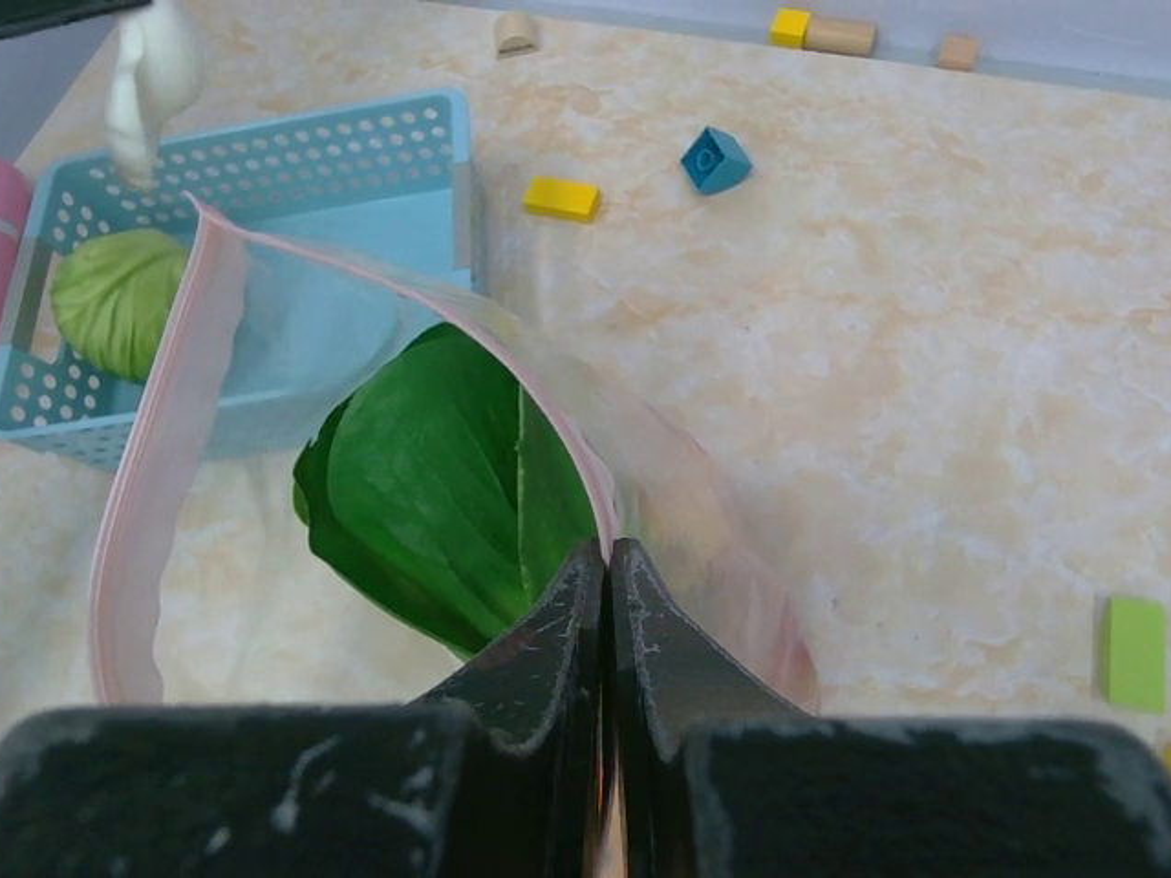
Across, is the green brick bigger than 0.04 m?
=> No.
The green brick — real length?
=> 0.054 m.
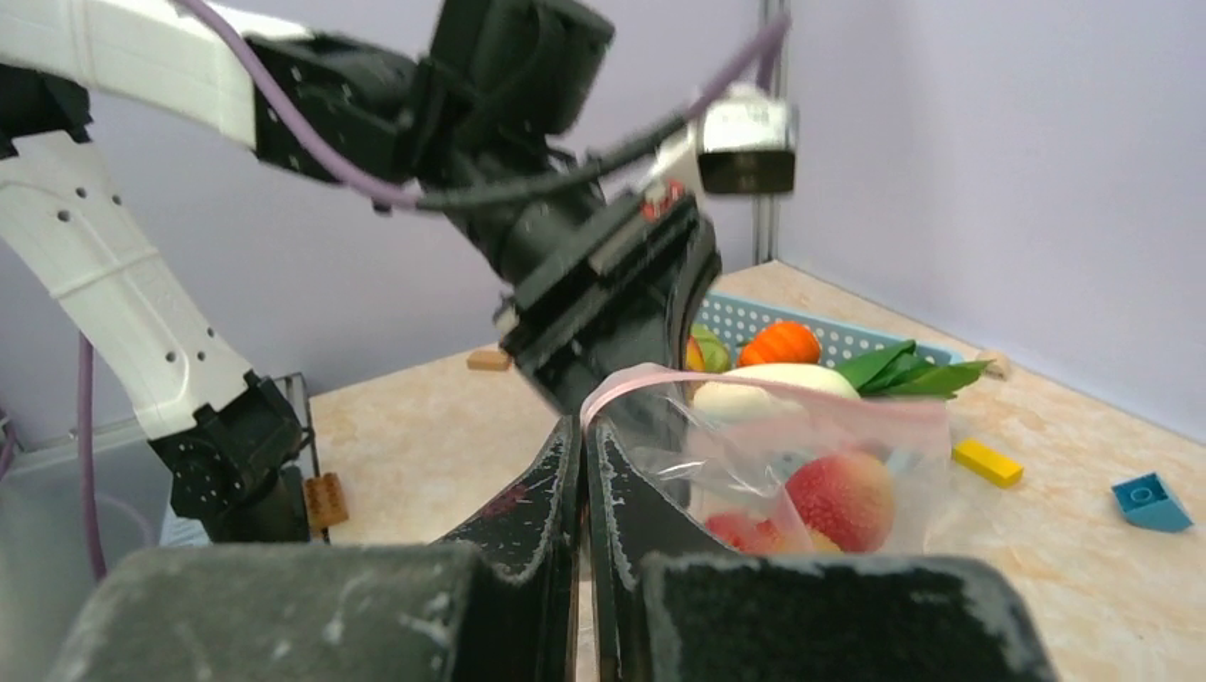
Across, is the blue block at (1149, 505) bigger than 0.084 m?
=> No.
